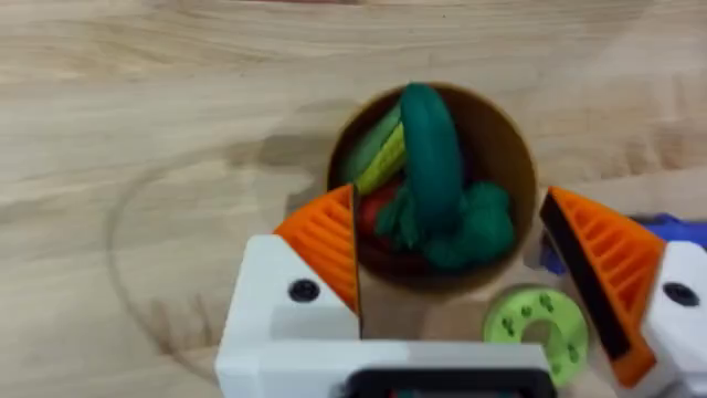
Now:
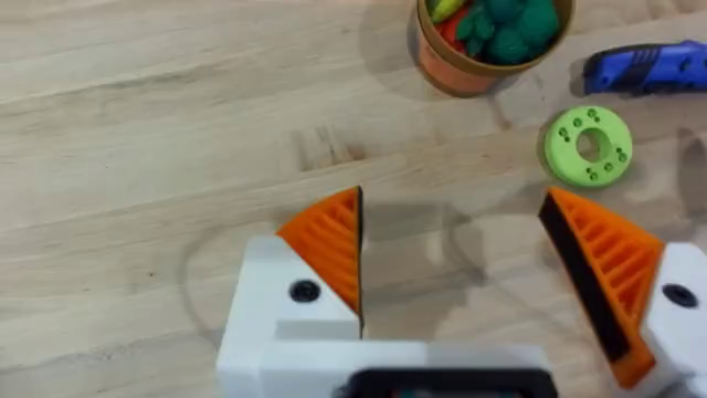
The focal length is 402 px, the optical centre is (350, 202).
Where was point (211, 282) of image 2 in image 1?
out of view
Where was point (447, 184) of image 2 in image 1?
out of view
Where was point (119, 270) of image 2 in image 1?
out of view
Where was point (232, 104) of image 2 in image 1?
[76, 270]
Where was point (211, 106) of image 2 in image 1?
[43, 271]
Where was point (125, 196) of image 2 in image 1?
out of view
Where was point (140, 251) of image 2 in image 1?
out of view
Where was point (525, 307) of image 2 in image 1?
out of view
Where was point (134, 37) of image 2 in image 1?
out of view
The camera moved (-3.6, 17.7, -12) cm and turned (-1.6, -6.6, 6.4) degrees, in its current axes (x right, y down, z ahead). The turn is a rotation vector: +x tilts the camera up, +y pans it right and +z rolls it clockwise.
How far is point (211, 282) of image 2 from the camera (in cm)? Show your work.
Same point in image 1: out of view, so can't triangulate
Estimated depth: about 43.6 cm
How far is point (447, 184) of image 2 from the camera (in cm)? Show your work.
Same point in image 1: out of view, so can't triangulate
Estimated depth: about 44.6 cm
